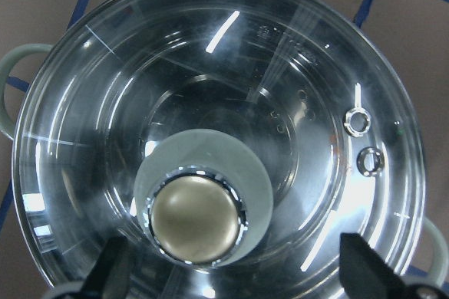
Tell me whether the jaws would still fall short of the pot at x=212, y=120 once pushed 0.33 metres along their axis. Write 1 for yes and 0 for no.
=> 0
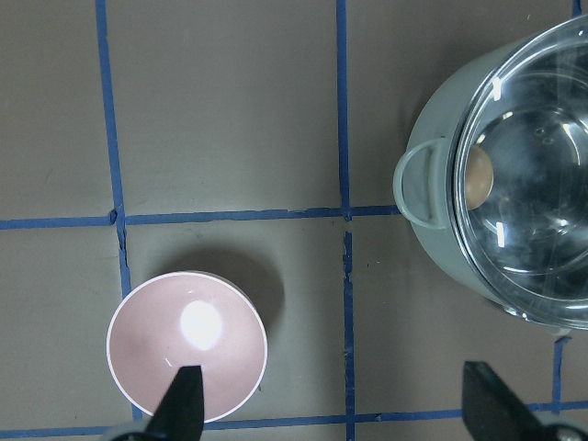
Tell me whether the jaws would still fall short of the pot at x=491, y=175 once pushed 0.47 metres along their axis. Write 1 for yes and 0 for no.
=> 0
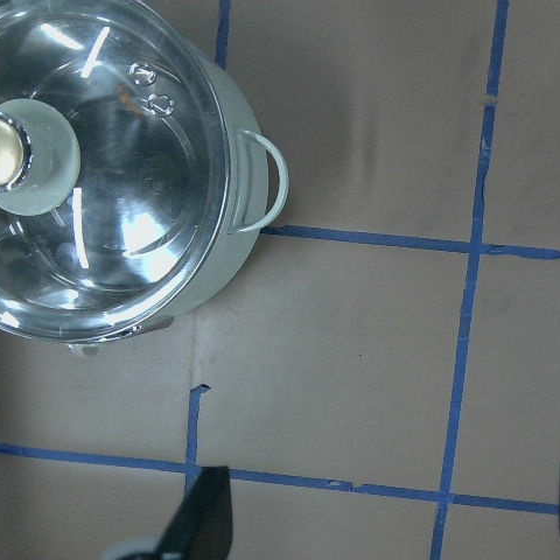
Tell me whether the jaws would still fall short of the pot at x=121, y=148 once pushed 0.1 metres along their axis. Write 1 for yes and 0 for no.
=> 1
